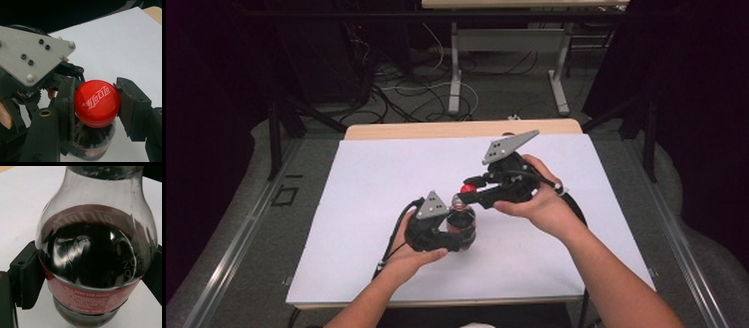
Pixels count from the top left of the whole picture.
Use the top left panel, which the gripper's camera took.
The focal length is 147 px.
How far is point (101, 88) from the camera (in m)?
0.09
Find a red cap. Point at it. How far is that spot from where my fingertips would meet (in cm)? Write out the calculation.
Where the fingertips would meet: at (94, 92), depth ≈ 11.2 cm
Red cap: at (97, 103), depth ≈ 8.9 cm
Forward = object depth − fingertip depth = 8.9 − 11.2 = -2.3 cm
Right of the fingertips ≈ 0.0 cm
Down from the fingertips ≈ 0.5 cm
Straight-line distance = √(forward² + right² + down²) = √((-2.3)² + 0.0² + 0.5²) = 2.4 cm
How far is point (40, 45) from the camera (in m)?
0.11
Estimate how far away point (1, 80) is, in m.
0.14
